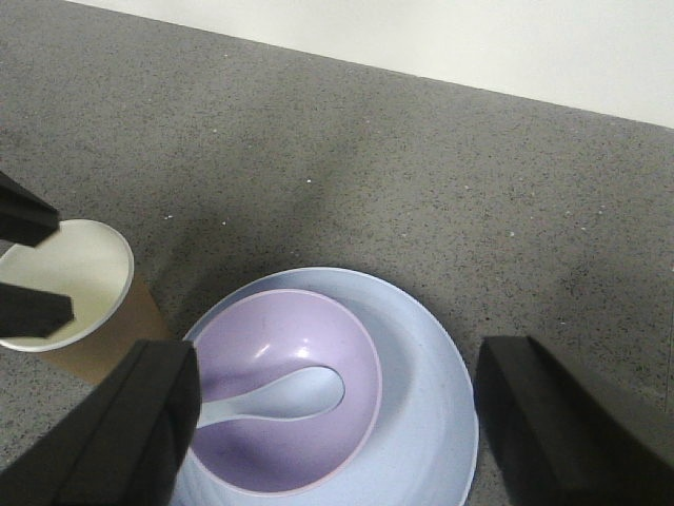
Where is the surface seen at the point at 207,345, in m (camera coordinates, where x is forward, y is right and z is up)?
(0.364, -0.090, -0.076)

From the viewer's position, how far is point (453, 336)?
0.41 metres

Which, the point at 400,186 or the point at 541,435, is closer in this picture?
the point at 541,435

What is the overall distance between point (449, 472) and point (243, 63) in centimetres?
49.7

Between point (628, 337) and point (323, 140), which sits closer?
point (628, 337)

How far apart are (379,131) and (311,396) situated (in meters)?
0.29

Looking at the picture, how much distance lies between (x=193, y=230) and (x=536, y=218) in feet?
1.03

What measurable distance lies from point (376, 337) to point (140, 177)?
29.6 cm

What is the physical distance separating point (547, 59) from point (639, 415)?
0.51m

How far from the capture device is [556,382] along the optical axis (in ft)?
0.32

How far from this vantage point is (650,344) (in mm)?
400

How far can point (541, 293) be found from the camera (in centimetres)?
42.8

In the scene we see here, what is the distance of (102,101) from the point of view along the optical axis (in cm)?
60.1

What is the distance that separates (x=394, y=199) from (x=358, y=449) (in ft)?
0.82

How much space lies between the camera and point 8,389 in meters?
0.40

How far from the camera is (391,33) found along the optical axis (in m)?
0.57

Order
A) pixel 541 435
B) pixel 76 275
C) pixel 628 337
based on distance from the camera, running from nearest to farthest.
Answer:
pixel 541 435, pixel 76 275, pixel 628 337

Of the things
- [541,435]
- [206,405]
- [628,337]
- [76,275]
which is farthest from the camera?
[628,337]

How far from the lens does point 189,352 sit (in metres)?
0.10

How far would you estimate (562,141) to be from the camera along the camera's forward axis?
1.725 ft

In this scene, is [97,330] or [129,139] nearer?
[97,330]

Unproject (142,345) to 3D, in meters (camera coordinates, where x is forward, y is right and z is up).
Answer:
(0.104, -0.039, -0.022)

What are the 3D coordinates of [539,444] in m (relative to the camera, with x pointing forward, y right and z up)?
(0.083, 0.032, -0.033)
